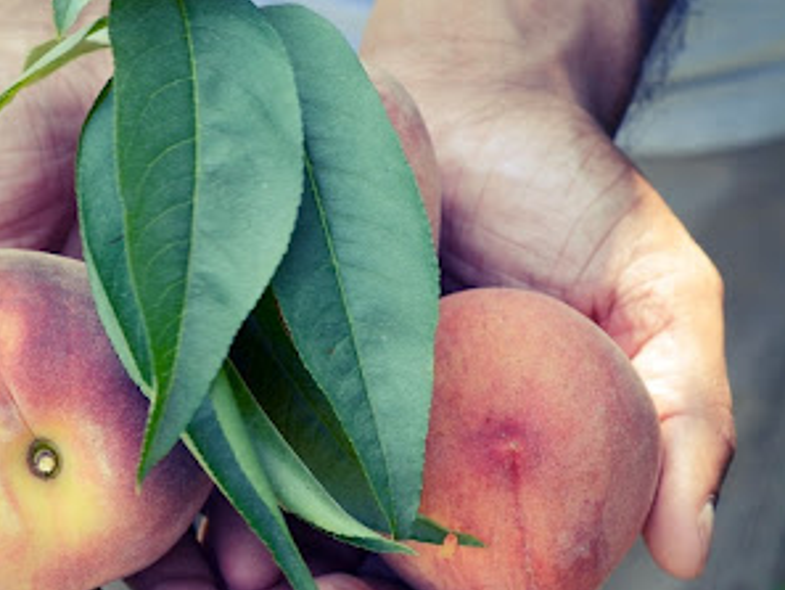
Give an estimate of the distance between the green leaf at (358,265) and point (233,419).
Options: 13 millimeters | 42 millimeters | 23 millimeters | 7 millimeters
42 millimeters
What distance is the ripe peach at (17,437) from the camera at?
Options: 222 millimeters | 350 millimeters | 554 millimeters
554 millimeters
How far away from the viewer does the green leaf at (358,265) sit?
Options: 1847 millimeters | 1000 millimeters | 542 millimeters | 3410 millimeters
542 millimeters
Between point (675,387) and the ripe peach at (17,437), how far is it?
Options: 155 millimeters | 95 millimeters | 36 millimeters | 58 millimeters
155 millimeters
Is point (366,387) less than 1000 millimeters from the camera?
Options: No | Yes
Yes
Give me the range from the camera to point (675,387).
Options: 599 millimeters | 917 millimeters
599 millimeters
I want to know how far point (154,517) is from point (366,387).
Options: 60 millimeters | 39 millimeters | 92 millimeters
60 millimeters
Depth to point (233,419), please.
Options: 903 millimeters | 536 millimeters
536 millimeters
